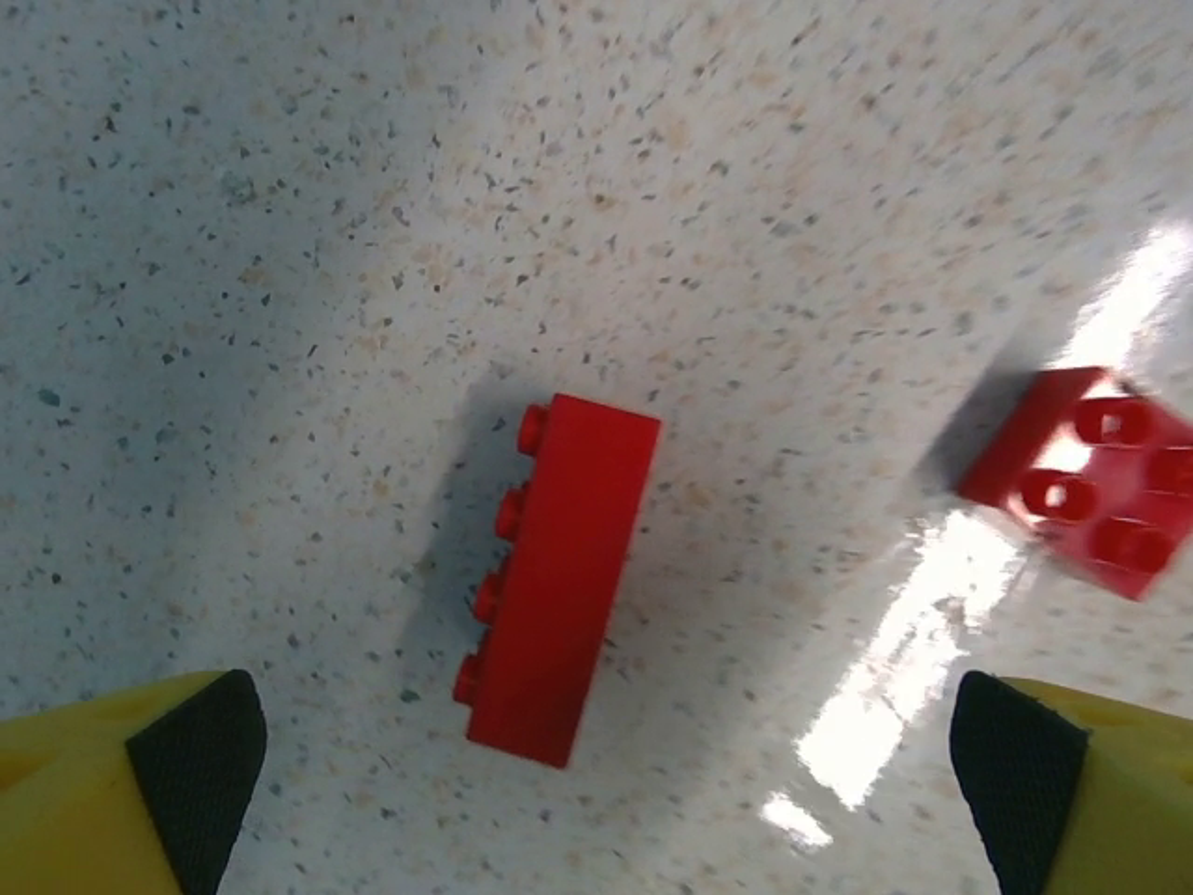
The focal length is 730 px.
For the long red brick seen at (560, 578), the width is 21 mm.
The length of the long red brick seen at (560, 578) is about 65 mm.
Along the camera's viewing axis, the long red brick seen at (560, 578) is 131 mm out.
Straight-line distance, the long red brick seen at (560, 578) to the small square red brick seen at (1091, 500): 94 mm.
